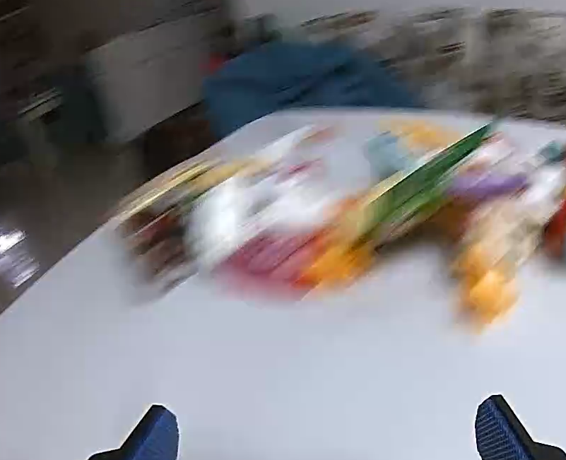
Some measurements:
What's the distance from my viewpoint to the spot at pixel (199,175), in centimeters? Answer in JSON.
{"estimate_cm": 42.6}
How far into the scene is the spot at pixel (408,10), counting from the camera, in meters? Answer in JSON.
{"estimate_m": 1.548}
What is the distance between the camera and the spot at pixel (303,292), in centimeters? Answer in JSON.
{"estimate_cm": 36.8}
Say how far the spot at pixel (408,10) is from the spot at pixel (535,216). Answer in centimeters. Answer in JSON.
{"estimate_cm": 156.4}
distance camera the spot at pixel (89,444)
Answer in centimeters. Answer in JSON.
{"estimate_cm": 27.8}
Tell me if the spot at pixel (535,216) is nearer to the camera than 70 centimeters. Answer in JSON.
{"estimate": true}
